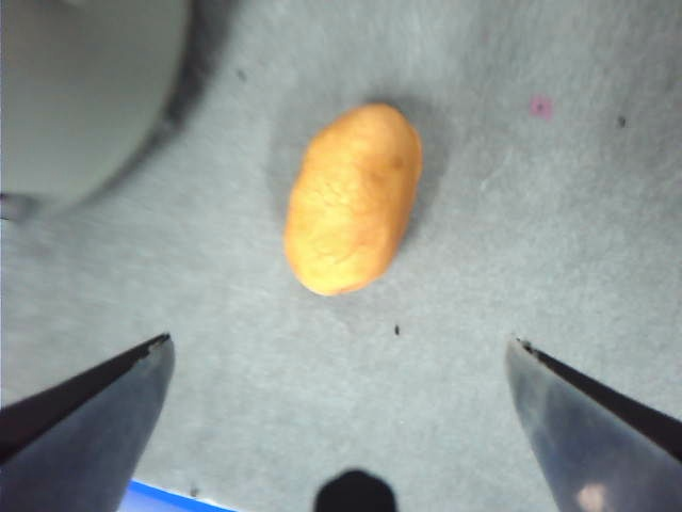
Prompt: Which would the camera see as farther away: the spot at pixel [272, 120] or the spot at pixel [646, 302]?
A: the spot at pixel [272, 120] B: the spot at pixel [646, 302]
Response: A: the spot at pixel [272, 120]

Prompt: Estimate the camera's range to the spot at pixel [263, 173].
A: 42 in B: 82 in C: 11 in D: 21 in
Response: C: 11 in

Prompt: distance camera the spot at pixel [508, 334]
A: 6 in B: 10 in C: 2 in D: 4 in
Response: B: 10 in

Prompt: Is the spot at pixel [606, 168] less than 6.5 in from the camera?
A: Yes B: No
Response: B: No

